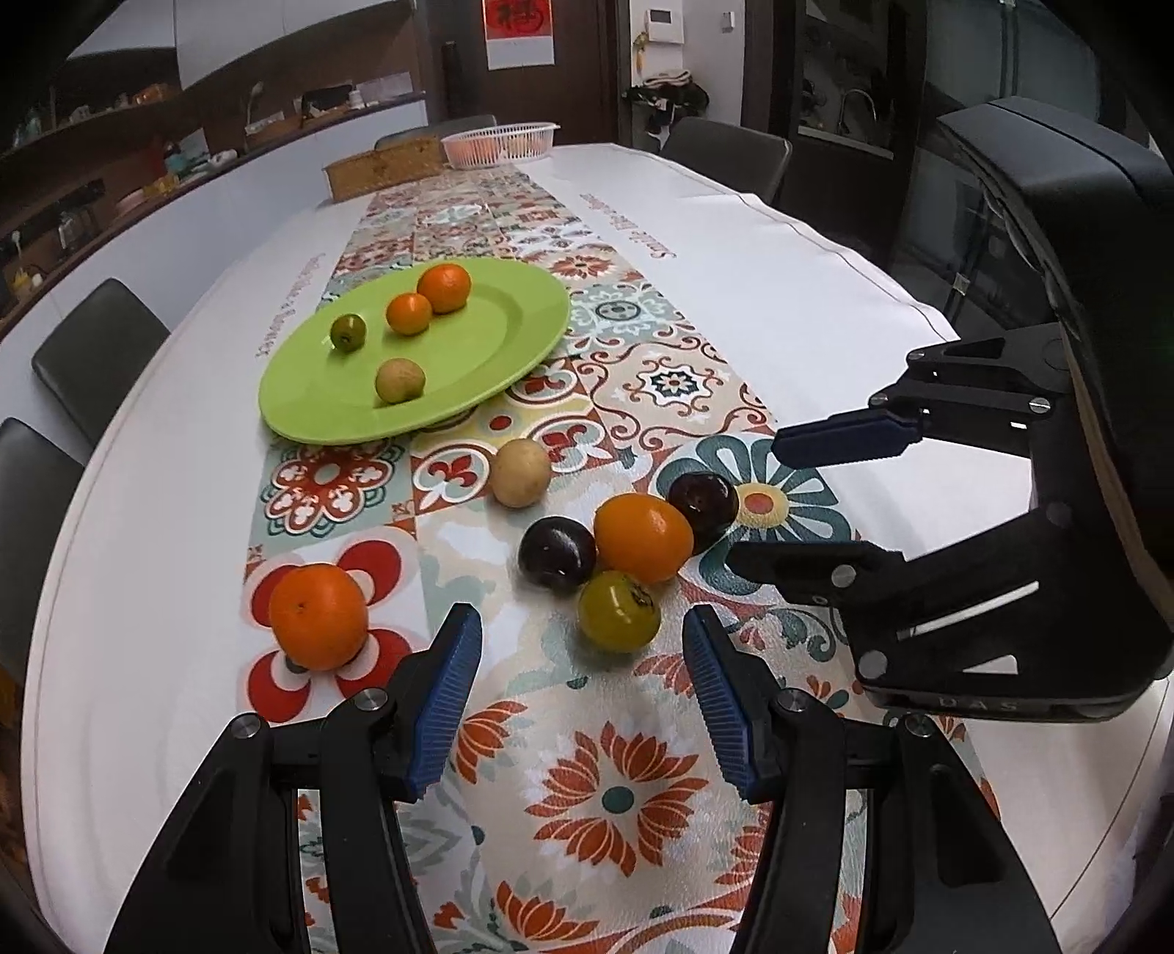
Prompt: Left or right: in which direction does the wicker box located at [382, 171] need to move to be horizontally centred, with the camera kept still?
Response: right

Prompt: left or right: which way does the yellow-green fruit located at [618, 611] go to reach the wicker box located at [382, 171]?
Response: left

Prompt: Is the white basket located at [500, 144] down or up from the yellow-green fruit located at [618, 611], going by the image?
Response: up

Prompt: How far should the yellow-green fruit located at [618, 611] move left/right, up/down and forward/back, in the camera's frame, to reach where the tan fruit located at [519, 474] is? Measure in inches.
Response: left: 1.5; up: 1.8; forward: 1.6

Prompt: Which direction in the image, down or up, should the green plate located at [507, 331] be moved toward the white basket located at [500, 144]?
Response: up

